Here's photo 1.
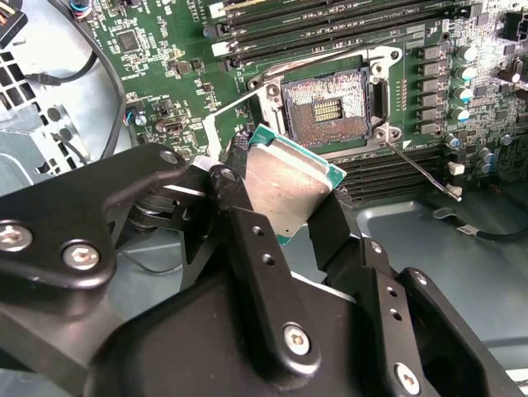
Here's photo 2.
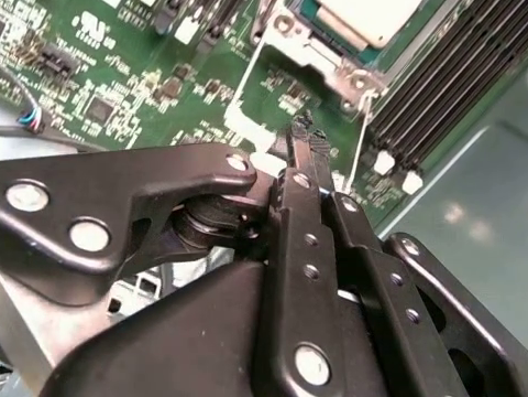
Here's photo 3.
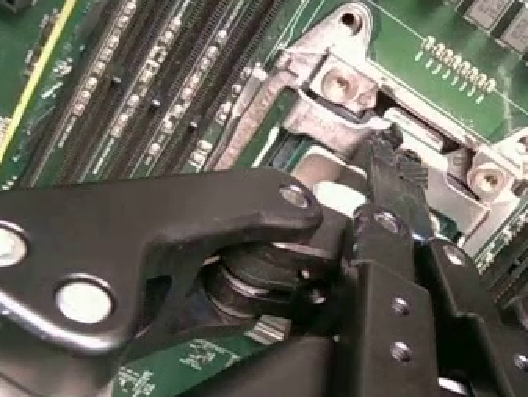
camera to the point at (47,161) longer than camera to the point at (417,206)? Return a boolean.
True
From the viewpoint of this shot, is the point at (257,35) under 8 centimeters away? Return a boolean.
False
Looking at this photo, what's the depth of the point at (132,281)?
7.7 centimeters
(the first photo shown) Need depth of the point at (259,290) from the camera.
7.0 centimeters
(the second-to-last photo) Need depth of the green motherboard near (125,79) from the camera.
20.7 centimeters
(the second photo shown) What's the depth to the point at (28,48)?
19.7 centimeters
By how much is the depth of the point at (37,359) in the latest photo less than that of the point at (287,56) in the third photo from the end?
14.5 centimeters
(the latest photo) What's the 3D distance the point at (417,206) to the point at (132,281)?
8.1 centimeters
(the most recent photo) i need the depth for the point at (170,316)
10.2 centimeters
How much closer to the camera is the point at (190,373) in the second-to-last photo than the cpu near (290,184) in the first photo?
8.2 centimeters
